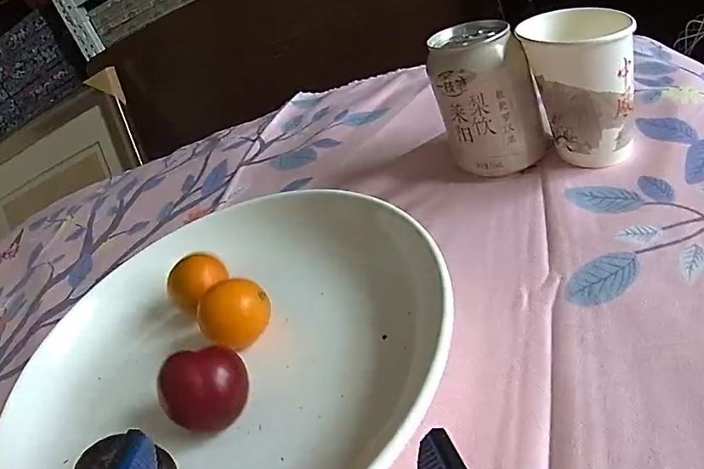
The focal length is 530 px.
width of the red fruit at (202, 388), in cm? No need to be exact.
4 centimeters
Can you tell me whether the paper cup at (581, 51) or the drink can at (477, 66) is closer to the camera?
the paper cup
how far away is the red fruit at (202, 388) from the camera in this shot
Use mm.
221 millimeters
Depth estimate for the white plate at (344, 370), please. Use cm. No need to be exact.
23 centimeters
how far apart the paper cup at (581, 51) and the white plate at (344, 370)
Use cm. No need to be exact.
20 centimeters
